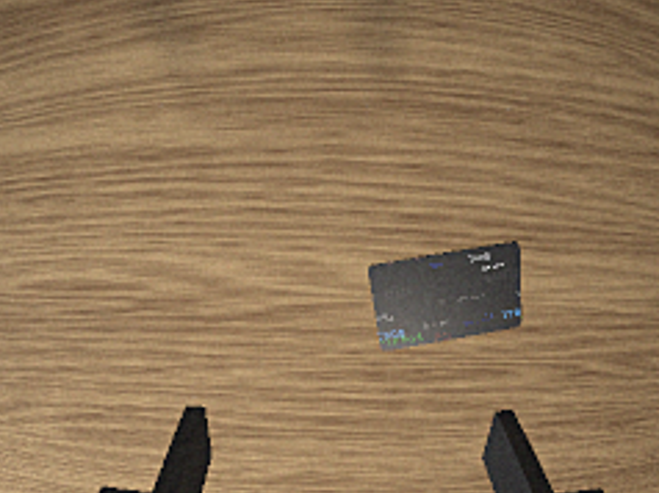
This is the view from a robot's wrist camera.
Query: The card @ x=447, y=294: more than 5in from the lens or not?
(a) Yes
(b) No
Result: (a)
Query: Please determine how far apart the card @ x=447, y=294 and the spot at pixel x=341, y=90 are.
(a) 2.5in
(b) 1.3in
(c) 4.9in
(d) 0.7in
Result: (c)
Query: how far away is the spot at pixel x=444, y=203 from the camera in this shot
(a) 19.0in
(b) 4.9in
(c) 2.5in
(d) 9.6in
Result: (d)
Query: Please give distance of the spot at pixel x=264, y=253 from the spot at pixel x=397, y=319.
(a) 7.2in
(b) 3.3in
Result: (b)
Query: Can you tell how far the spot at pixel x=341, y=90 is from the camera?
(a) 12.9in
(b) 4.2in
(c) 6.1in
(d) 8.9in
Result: (d)
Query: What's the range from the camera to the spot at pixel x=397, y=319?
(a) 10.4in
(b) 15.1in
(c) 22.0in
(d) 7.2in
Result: (a)
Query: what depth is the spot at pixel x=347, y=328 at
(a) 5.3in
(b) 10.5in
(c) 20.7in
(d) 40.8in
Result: (b)
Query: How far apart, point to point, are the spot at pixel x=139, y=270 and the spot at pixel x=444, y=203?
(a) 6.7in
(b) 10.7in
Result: (a)
